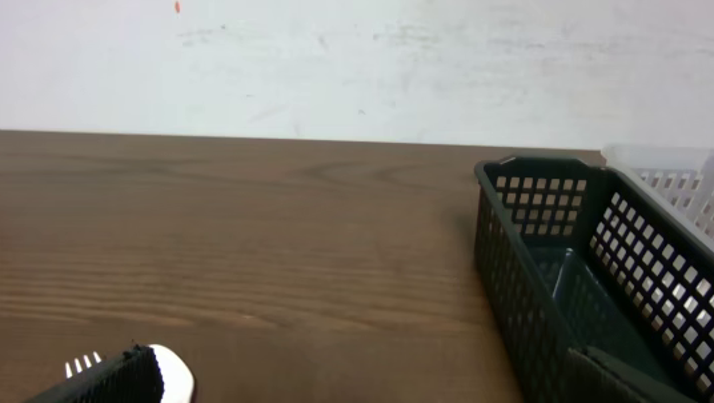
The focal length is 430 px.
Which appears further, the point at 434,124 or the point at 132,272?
the point at 434,124

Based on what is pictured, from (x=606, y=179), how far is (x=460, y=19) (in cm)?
28.0

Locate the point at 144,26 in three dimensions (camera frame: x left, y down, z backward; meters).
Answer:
(0.260, -0.214, -0.532)

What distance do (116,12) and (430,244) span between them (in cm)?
46.2

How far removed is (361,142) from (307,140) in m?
0.077

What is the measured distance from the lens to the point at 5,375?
26.8 cm

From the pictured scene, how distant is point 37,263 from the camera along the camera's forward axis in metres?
0.361

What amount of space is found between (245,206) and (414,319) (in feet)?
0.725

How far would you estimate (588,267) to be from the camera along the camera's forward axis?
0.384 metres

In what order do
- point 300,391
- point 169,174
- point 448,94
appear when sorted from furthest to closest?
1. point 448,94
2. point 169,174
3. point 300,391

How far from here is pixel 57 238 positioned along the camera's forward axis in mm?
393

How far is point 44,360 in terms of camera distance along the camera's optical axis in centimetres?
27.8

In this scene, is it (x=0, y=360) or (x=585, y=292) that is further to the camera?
(x=585, y=292)

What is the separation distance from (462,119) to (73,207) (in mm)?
481

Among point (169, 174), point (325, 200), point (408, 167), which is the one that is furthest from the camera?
point (408, 167)

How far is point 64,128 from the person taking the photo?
0.597 m

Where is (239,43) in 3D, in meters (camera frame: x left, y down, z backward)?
(0.147, -0.197, -0.545)

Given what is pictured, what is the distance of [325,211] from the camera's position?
45.3 cm

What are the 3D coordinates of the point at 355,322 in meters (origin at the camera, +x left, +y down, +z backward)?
(0.002, 0.091, -0.323)

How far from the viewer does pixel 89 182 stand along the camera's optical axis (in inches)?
18.96

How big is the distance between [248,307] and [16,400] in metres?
0.149

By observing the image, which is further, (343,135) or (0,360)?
(343,135)

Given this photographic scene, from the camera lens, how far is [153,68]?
55.8 centimetres
